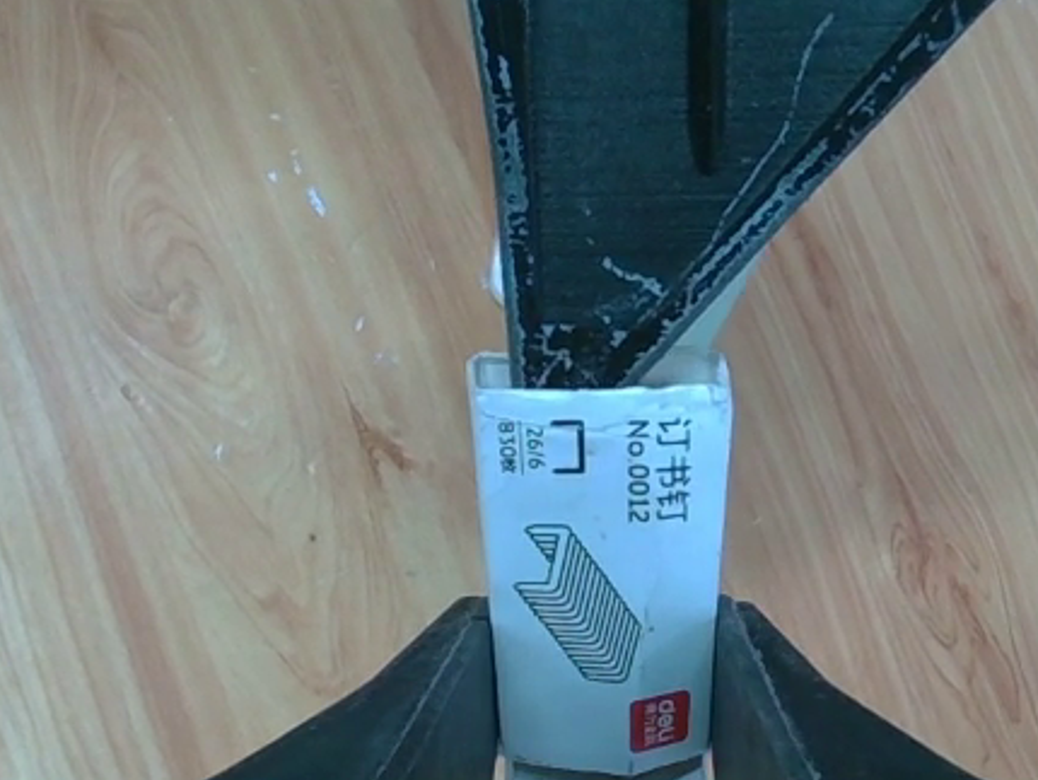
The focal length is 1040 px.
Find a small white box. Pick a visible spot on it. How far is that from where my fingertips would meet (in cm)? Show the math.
Where the fingertips would meet: at (559, 627), depth ~ 14.9 cm
Small white box: at (599, 460), depth ~ 12.2 cm
Forward = object depth - fingertip depth = 12.2 - 14.9 = -2.7 cm
Right of the fingertips ~ 0.6 cm
Down from the fingertips ~ -2.3 cm
Total distance = sqrt(forward**2 + right**2 + down**2) = sqrt((-2.7)**2 + 0.6**2 + (-2.3)**2) = 3.6 cm
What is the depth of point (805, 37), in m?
0.103
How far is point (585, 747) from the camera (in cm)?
13.7
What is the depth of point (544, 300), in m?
0.118
